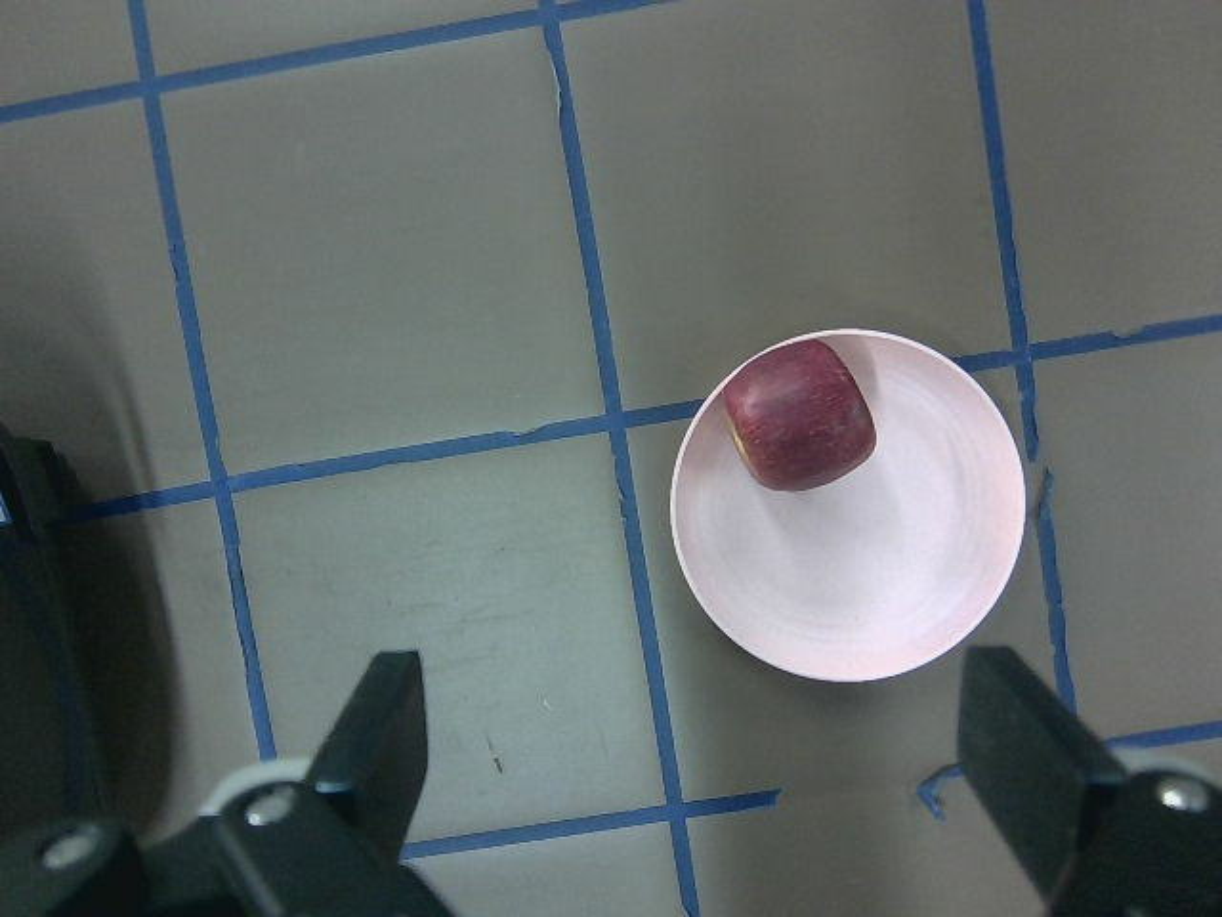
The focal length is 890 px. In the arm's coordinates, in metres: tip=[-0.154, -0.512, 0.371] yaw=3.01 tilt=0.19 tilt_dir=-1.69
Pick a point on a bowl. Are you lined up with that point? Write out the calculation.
Bowl: at (854, 577)
Going straight down, the gripper lands at: (663, 508)
Error right in the image ~ 0.110 m
Error up in the image ~ -0.042 m
Image right, in the arm's axes = (cos(yaw), sin(yaw)) = (cos(3.01), sin(3.01)) = (-0.991, 0.131)
Image up, in the arm's axes = (-sin(yaw), cos(yaw)) = (-0.131, -0.991)
Move = error right * image right + error up * image up = 0.110 * (-0.991, 0.131) + (-0.042) * (-0.131, -0.991) = (-0.104, 0.056) m
Target = tip + move = (-0.154, -0.512) + (-0.104, 0.056) = (-0.258, -0.456) m
Length of the move = sqrt((-0.104)**2 + 0.056**2) = 0.118 m
Lined up (within 0.02 m)? 0.118 >= 0.02, so no
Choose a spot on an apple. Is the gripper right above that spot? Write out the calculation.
Apple: at (795, 405)
Going straight down, the gripper lands at: (663, 508)
Error right in the image ~ 0.065 m
Error up in the image ~ 0.056 m
Image right, in the arm's axes = (cos(yaw), sin(yaw)) = (cos(3.01), sin(3.01)) = (-0.991, 0.131)
Image up, in the arm's axes = (-sin(yaw), cos(yaw)) = (-0.131, -0.991)
Move = error right * image right + error up * image up = 0.065 * (-0.991, 0.131) + 0.056 * (-0.131, -0.991) = (-0.072, -0.047) m
Target = tip + move = (-0.154, -0.512) + (-0.072, -0.047) = (-0.226, -0.559) m
Length of the move = sqrt((-0.072)**2 + (-0.047)**2) = 0.086 m
Lined up (within 0.02 m)? 0.086 >= 0.02, so no
